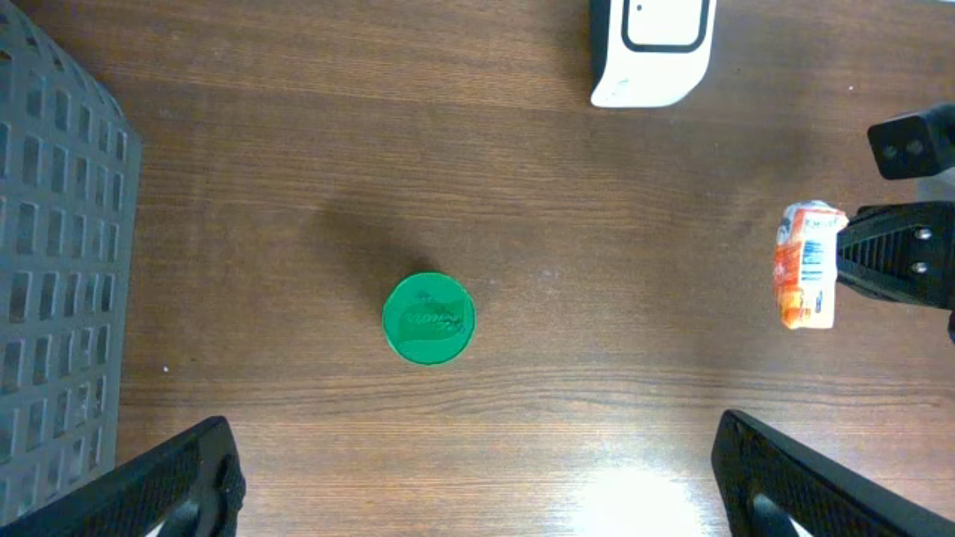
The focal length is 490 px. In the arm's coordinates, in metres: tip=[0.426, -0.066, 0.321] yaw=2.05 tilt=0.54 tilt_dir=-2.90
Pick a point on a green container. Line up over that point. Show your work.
Green container: pixel (429, 315)
Spot straight below the gripper: (428, 340)
Gap right in the image ≈ 0.000 m
Gap up in the image ≈ 0.017 m
Image right, in the arm's axes = (cos(yaw), sin(yaw)) = (cos(2.05), sin(2.05)) = (-0.461, 0.887)
Image up, in the arm's axes = (-sin(yaw), cos(yaw)) = (-0.887, -0.461)
Move = gap right × image right + gap up × image up = 0.000 × (-0.461, 0.887) + 0.017 × (-0.887, -0.461) = (-0.015, -0.008) m
Goal = tip + move = (0.426, -0.066) + (-0.015, -0.008) = (0.411, -0.074) m
Distance to move = √((-0.015)² + (-0.008)²) = 0.017 m
Already lined up (within 0.02 m)? 0.017 < 0.02, so yes
